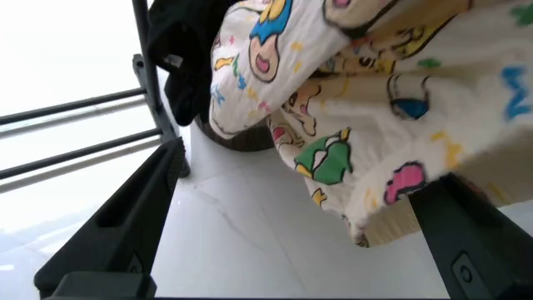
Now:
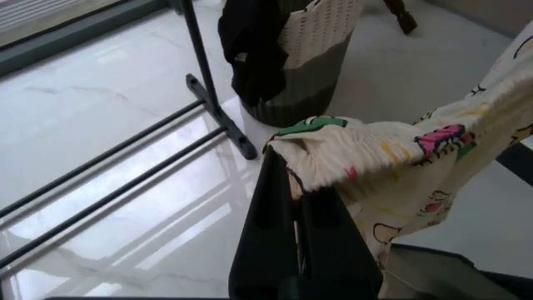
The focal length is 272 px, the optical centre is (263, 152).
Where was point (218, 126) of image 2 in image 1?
[154, 127]
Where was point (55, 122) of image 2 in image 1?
out of view
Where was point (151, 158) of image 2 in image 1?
[53, 144]
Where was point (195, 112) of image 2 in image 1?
[128, 102]
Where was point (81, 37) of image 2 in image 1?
out of view
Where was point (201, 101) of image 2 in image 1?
[142, 90]
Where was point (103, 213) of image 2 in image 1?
out of view
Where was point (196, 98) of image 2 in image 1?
[138, 86]
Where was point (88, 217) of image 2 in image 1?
out of view
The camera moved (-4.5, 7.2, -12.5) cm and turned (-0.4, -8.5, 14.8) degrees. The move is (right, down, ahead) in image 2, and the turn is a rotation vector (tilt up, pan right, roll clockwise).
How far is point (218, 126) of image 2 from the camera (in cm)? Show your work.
Match in image 1: (154, 127)
Lens distortion: small
Corrected for the turn = (154, 127) rotated by (0.4, 8.5, -14.8) degrees = (195, 149)
Disparity in x = 195 - 218 = -23 px
Pixels from centre = 195 - 263 = -68 px
Depth = (focal length * move right - pixels from centre * move ahead) / disparity = (272 * (-4.5) - (-68) * (-12.5)) / (-23) = (-1224 - 850) / (-23) = -2074 / (-23) = 90.2 cm
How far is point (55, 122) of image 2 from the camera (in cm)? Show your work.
Match in image 1: out of view, so can't triangulate
Depth ~ 91.4 cm
